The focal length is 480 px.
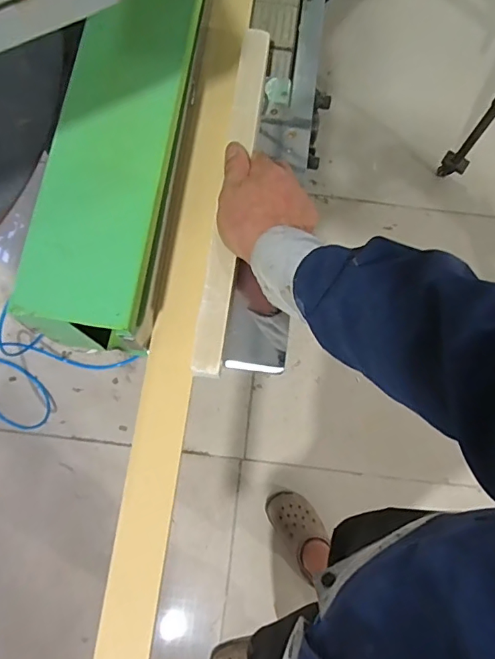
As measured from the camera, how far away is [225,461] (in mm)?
1274

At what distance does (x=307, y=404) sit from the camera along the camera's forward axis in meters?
1.301

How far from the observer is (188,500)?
49.40 inches

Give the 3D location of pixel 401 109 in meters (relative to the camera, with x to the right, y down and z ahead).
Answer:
(0.502, -0.722, 1.584)

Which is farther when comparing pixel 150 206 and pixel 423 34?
pixel 423 34

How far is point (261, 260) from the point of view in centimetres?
41.5

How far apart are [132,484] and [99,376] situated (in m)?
0.965

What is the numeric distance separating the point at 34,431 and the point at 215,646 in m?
0.685

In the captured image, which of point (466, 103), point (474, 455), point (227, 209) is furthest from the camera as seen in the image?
point (466, 103)

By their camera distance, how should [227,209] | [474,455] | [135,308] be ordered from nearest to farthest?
[474,455]
[135,308]
[227,209]

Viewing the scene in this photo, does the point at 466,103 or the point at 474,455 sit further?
the point at 466,103

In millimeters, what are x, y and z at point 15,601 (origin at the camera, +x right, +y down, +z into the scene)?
(-566, 664, 1181)

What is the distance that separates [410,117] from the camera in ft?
5.161

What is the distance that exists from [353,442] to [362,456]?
43 millimetres

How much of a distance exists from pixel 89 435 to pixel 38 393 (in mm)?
179

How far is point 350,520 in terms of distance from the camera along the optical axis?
2.603 feet

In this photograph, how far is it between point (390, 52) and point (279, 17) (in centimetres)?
127.0

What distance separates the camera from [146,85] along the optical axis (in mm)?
432

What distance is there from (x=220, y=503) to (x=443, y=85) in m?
1.464

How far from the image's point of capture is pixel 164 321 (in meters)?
0.467

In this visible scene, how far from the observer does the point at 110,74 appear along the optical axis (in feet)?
1.423

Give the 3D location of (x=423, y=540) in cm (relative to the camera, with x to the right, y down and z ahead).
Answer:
(10.2, 12.3, 28.3)

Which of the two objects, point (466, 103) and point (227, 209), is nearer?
point (227, 209)
